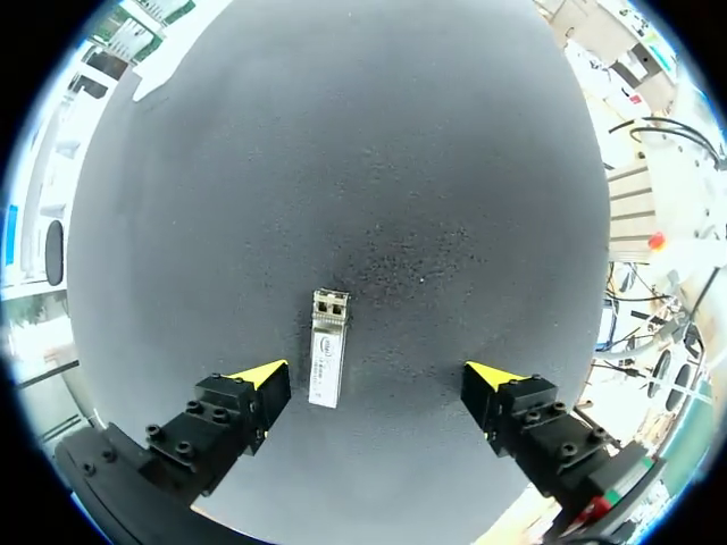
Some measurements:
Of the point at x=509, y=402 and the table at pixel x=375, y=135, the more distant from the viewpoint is the table at pixel x=375, y=135.
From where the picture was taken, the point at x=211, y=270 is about 4.0 inches away.
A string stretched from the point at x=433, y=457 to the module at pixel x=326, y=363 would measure 3.1 inches.
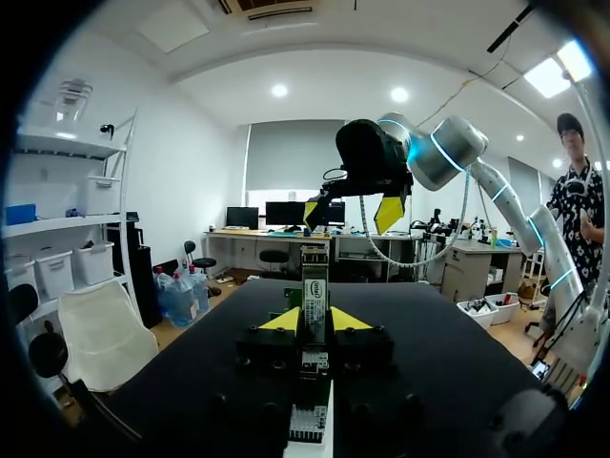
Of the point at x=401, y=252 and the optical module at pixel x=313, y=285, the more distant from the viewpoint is the point at x=401, y=252.
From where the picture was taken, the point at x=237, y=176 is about 127.4 inches away.
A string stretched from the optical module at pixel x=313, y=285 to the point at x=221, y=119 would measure 137.5 inches.
